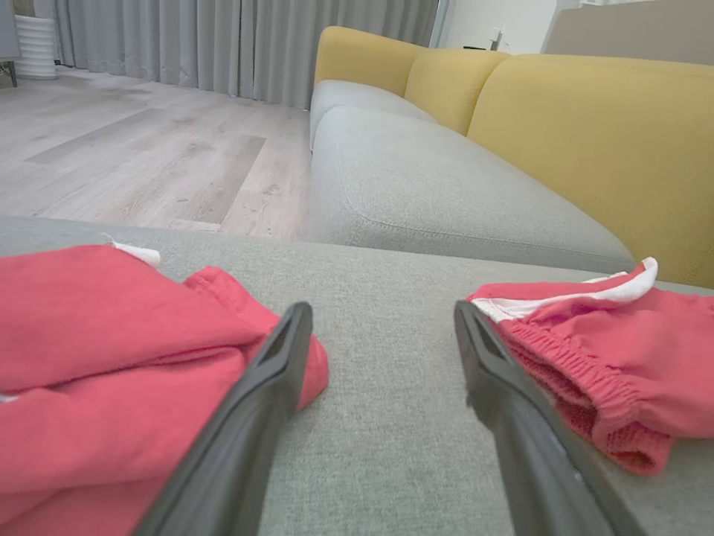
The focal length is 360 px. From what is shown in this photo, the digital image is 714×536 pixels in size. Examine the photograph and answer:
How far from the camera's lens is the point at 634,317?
0.705 ft

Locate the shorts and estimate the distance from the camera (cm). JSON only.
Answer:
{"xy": [648, 358], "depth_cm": 17.1}

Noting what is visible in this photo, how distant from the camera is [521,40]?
68.46 inches

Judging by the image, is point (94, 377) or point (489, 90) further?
point (489, 90)

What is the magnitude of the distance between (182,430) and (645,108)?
0.938m

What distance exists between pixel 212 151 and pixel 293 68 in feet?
6.054

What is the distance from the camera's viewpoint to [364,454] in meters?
0.151

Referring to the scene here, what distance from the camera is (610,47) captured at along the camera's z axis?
3.904 feet

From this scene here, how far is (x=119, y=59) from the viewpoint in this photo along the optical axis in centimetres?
302.4

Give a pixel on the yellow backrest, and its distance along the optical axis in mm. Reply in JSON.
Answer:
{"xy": [648, 148], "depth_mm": 671}

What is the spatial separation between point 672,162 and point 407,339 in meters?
0.713

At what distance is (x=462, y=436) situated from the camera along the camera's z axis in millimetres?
165

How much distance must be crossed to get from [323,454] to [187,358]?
0.067 metres

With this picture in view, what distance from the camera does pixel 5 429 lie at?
4.07 inches

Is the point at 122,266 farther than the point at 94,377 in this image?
Yes

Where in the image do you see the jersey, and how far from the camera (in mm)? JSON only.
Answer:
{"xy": [53, 351], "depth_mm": 126}

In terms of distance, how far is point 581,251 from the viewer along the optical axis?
575mm

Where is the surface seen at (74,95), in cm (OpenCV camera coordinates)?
(-164.1, -100.1, 219.3)

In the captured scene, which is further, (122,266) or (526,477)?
(122,266)

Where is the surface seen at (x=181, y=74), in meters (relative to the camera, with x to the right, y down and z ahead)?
(-1.442, -1.603, 3.128)
